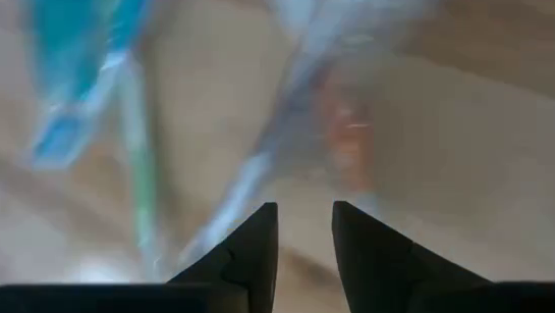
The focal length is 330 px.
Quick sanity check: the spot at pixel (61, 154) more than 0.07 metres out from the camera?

yes

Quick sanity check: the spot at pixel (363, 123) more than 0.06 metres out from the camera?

yes

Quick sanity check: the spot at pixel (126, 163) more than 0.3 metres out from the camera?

no

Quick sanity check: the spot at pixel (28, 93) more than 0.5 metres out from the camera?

no

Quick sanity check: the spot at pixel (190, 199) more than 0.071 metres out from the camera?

yes

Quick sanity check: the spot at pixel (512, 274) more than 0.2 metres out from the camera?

no

